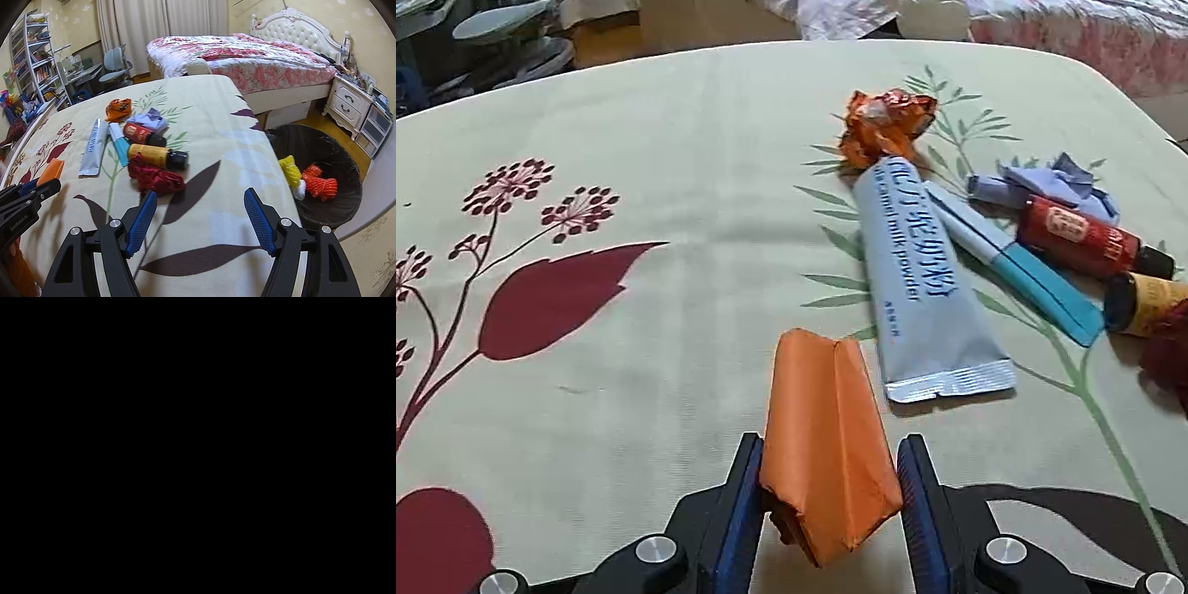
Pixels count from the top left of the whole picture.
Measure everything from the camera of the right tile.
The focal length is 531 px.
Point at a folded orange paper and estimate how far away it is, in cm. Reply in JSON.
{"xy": [816, 401], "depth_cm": 11.4}
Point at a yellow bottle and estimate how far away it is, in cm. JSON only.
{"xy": [1167, 302], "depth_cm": 16.9}
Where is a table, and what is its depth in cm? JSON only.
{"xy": [532, 453], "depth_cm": 14.4}
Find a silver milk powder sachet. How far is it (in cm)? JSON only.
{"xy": [923, 274], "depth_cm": 17.6}
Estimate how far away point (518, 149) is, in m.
0.273
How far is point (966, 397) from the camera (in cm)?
16.6
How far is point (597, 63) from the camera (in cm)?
200.2
